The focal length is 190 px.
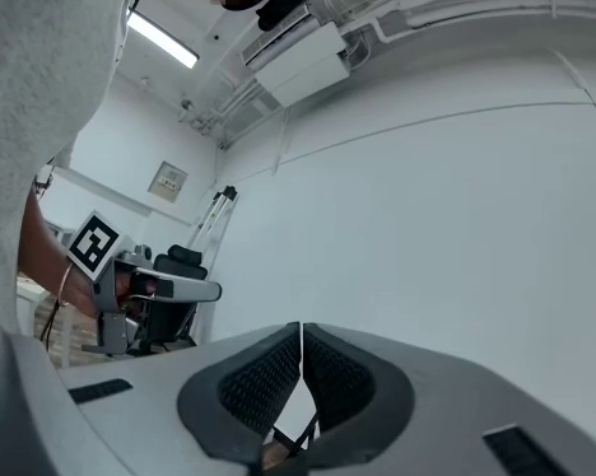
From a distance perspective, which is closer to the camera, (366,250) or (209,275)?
(366,250)

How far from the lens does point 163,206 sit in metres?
2.50

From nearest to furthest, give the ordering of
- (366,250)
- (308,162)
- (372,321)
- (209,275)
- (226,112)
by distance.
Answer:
(372,321)
(366,250)
(308,162)
(209,275)
(226,112)

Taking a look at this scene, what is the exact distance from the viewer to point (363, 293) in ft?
2.93

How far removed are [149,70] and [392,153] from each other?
3.41 m

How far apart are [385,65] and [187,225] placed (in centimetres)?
332.3

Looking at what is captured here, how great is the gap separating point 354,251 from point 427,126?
0.91 meters

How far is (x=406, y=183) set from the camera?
3.079 feet

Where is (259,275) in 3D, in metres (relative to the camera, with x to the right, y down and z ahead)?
(-0.292, 0.285, 1.427)

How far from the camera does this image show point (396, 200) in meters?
0.95

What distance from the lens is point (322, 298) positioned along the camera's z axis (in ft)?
3.36

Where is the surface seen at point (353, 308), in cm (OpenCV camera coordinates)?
(26.8, 34.7, 89.5)

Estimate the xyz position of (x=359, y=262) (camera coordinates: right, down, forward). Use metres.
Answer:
(0.318, 0.131, 0.965)

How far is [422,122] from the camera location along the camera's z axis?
97.6 centimetres

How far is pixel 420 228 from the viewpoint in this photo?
81.9 cm

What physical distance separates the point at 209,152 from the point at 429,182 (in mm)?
3373

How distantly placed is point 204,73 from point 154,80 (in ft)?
3.23

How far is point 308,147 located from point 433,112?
3.492ft

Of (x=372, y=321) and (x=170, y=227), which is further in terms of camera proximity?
(x=170, y=227)

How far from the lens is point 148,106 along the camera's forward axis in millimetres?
2241

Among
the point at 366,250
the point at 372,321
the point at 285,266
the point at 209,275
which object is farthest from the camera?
the point at 209,275

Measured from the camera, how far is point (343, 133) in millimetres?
1427

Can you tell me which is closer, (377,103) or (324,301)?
(324,301)
